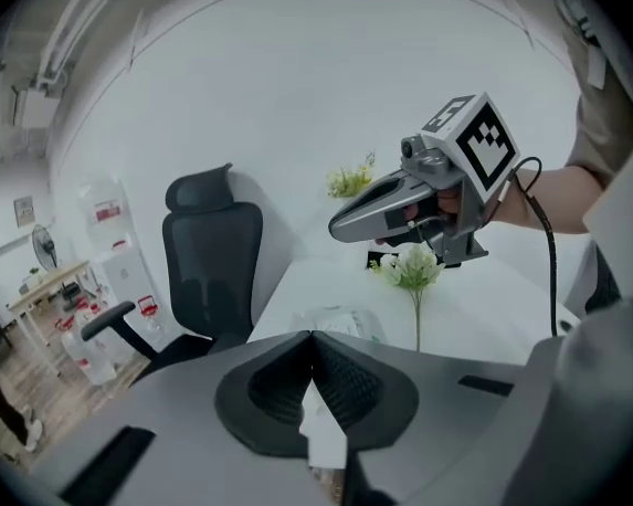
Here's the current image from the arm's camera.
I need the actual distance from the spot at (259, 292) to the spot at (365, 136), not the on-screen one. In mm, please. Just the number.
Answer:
810
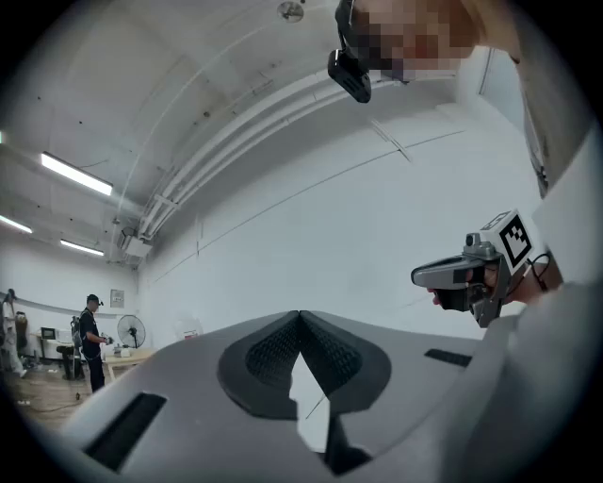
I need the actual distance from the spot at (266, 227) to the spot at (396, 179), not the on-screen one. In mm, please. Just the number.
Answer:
1132
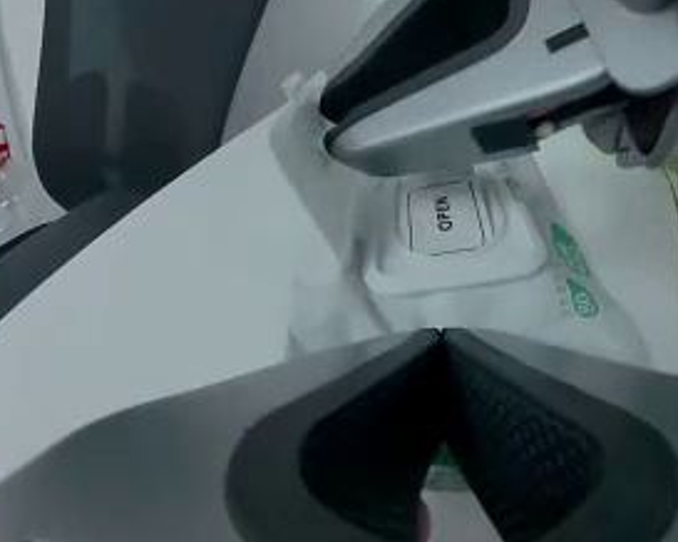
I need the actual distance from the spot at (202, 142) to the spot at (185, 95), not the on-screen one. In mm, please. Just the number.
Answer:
70
